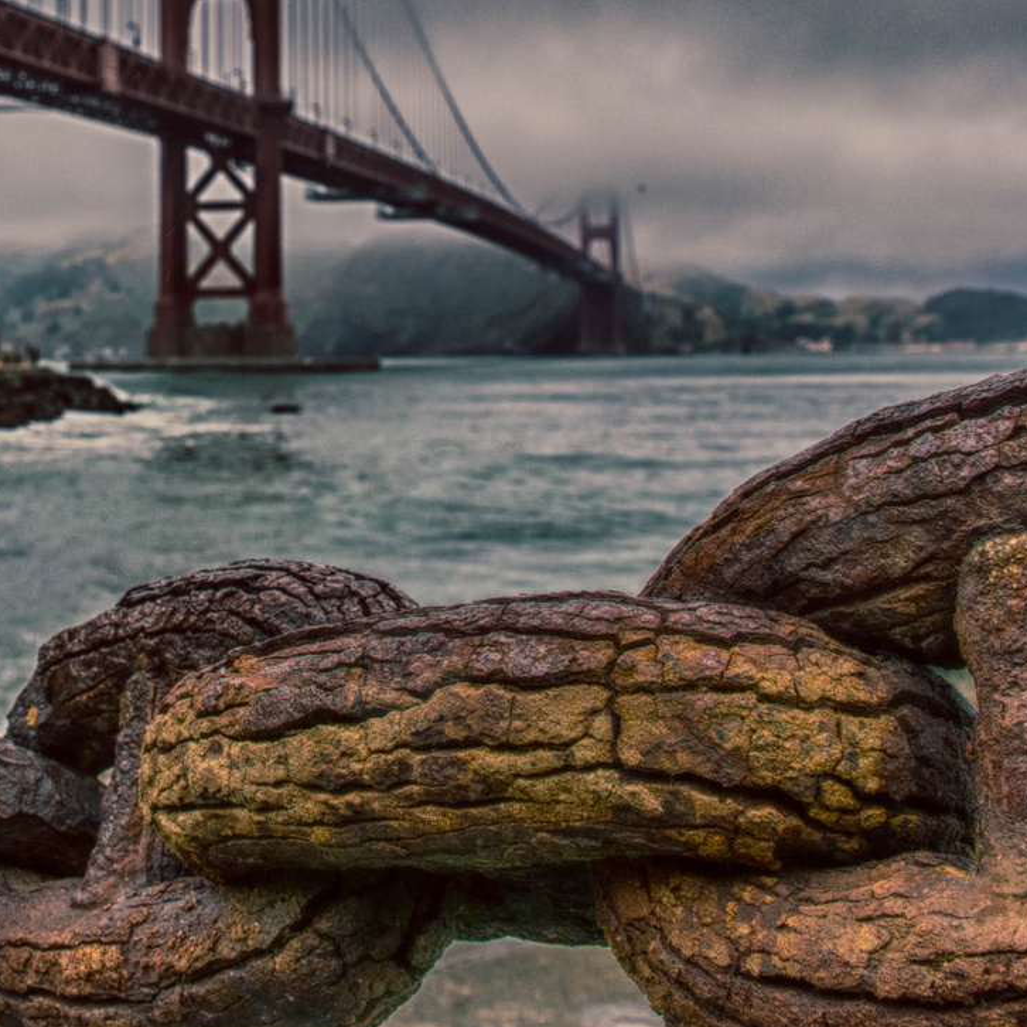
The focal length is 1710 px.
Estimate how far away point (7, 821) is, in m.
0.432
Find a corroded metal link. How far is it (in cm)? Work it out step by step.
Position in the image: (558, 744)
Opposite edges: (144, 751), (962, 737)
Apparent span = sqrt((962 - 144)**2 + (751 - 737)**2) = 818 px
True span ~ 20.0 cm
Depth = focal length * true span / apparent span = 1710 * 20.0 / 818 = 41.8 cm
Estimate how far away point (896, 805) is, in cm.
41.8
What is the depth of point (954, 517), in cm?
41.7
